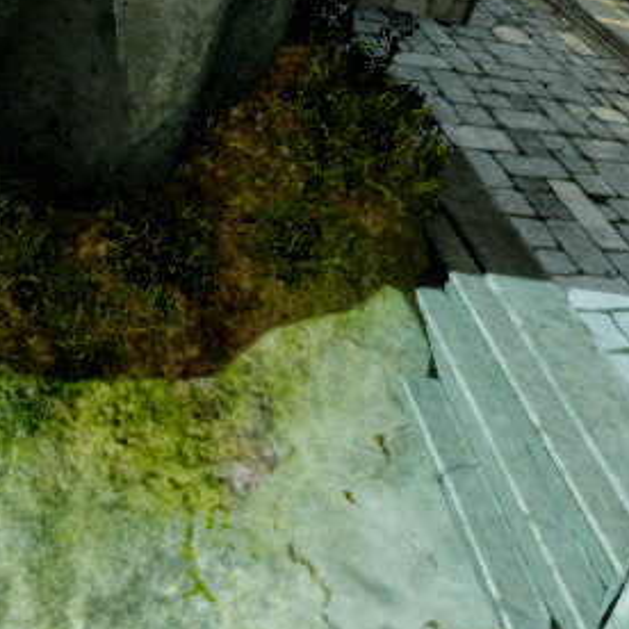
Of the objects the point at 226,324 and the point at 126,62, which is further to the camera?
the point at 226,324

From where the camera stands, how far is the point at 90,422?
16.0ft

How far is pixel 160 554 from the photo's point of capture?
4.64 metres

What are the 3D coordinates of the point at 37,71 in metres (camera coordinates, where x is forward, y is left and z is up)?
(5.26, 2.10, 1.85)

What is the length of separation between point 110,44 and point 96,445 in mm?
2659

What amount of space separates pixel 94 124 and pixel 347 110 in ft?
7.52

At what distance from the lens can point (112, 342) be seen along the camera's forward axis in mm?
5016

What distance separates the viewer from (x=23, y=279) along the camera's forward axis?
5206 millimetres

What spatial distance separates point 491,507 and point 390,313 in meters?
1.67

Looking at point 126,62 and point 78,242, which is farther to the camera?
point 78,242

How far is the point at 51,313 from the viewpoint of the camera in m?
5.04

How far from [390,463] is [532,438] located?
3.33ft

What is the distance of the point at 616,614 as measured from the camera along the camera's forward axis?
4504 millimetres

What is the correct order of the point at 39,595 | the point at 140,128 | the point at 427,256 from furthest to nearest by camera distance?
the point at 427,256 → the point at 140,128 → the point at 39,595

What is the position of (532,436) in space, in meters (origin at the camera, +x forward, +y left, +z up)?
(5.42, -1.54, -0.80)

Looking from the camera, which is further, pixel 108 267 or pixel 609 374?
pixel 609 374

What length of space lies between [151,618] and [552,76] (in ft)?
29.4

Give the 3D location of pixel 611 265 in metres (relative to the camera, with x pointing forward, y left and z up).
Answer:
(7.04, -2.85, 0.52)

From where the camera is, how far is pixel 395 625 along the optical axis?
15.7ft

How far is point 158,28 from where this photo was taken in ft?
15.7

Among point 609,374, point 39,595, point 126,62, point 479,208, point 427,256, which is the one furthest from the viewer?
point 479,208

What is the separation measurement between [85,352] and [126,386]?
361 mm

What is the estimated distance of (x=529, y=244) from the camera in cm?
688
